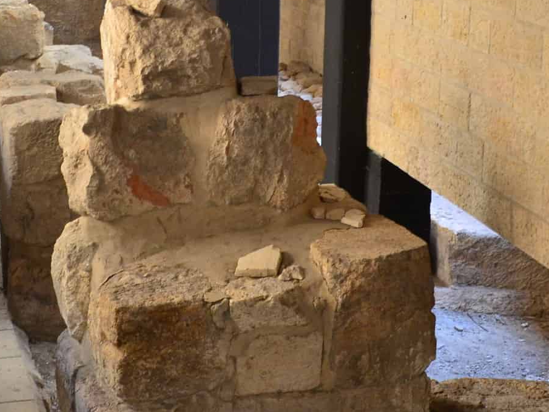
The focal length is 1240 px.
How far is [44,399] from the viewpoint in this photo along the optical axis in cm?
702

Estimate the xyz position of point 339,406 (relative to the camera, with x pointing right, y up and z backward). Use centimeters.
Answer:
(25, -76, -476)

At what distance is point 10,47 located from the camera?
1173 cm

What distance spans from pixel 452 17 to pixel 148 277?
5.75 ft

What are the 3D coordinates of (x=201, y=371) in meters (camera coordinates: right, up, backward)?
(-0.27, -0.60, -4.55)

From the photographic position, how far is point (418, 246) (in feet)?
15.6

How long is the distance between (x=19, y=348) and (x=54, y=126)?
1.38 metres

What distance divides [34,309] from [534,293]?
3.60 meters

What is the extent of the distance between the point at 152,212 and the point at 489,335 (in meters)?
4.19

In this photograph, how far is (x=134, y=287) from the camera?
4.52 metres

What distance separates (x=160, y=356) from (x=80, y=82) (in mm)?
4792

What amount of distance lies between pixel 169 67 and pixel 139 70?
119 mm

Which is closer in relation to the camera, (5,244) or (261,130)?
(261,130)

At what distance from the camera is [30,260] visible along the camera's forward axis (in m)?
7.87

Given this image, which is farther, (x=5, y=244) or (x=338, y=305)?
(x=5, y=244)

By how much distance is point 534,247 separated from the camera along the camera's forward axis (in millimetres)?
4603

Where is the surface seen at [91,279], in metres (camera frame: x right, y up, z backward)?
(-0.72, -0.29, -4.87)

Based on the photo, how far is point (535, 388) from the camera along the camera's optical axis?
5.34m

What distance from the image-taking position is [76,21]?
19.4m

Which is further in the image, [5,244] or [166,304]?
[5,244]

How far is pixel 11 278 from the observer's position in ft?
25.9
